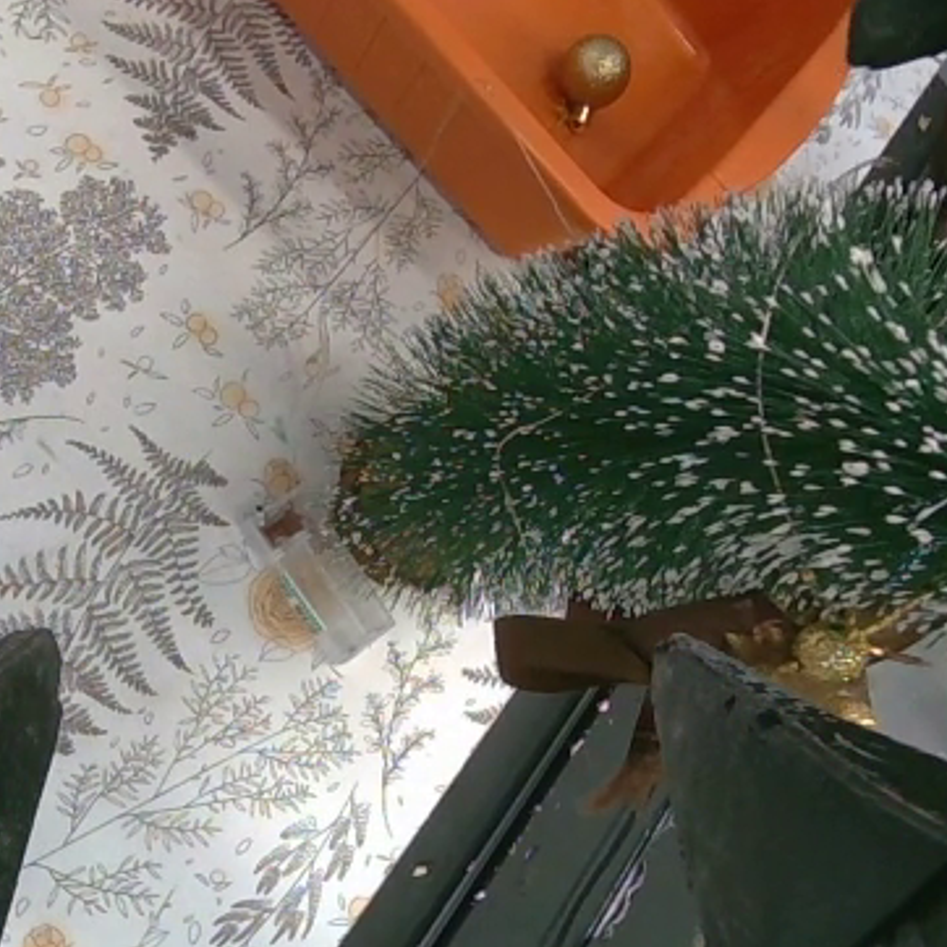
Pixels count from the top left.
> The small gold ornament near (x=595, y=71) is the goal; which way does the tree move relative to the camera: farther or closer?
farther
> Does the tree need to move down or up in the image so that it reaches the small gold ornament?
up
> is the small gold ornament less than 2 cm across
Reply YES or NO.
NO.
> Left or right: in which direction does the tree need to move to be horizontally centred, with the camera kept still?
left
